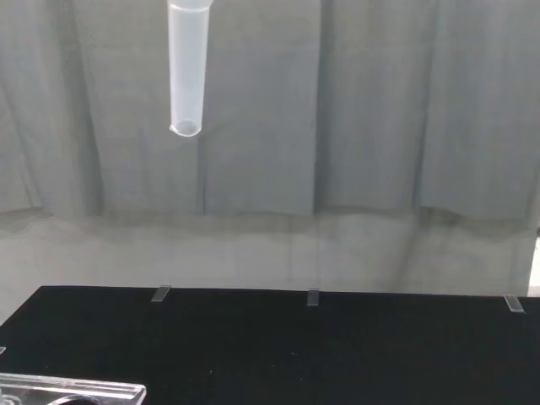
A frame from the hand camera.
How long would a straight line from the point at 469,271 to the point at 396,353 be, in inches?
19.1
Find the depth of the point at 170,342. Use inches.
28.8
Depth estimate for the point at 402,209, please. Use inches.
41.3
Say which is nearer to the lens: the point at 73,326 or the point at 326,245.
point at 73,326
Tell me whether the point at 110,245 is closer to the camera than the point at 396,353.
no
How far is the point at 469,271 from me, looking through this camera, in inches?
43.3
